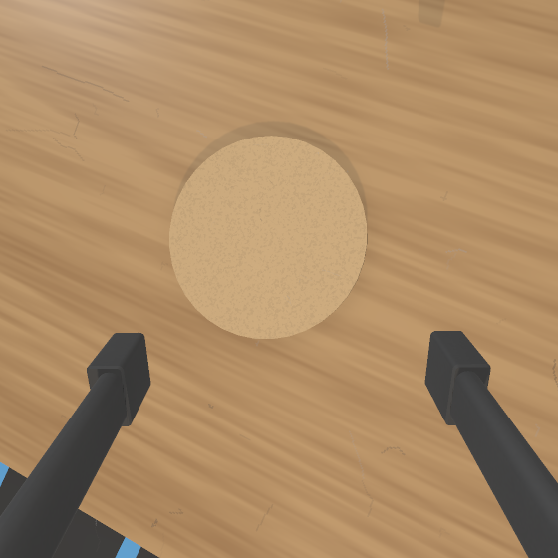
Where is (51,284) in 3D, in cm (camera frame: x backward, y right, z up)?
(-22.6, -11.6, -0.3)

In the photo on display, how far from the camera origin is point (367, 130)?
194 mm

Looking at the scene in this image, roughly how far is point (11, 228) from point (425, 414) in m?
0.223

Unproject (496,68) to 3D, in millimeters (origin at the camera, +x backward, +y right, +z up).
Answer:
(-183, 90, 87)

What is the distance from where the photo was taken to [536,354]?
6.99 inches

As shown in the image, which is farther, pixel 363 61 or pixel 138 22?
pixel 138 22

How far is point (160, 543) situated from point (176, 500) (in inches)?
0.88

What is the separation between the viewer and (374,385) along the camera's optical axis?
0.626 ft

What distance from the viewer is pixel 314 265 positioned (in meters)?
0.193

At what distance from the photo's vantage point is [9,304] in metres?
0.231

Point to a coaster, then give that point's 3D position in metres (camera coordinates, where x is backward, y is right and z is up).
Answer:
(268, 237), at (-0.198, -0.005, 0.019)

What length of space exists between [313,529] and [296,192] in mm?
149

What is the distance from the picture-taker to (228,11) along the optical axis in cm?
20.9

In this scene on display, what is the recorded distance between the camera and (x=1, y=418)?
23.1 cm

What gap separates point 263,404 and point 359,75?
0.153 metres

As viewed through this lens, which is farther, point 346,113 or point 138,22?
point 138,22

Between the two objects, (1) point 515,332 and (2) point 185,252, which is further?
(2) point 185,252

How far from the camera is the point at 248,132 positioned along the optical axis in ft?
0.674
